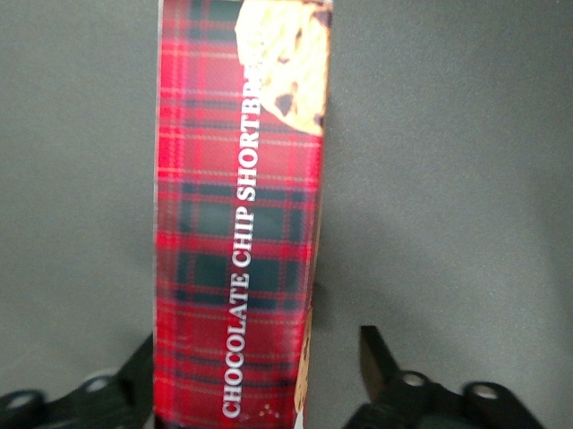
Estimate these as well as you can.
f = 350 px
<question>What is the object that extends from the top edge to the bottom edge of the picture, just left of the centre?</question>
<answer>It is a box of chocolate chip shortbread.</answer>
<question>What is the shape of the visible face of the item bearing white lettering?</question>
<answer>The visible face is a long, narrow rectangle.</answer>
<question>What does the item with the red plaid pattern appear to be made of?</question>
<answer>It appears to be made of printed cardboard.</answer>
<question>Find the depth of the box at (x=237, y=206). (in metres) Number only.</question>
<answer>0.085</answer>
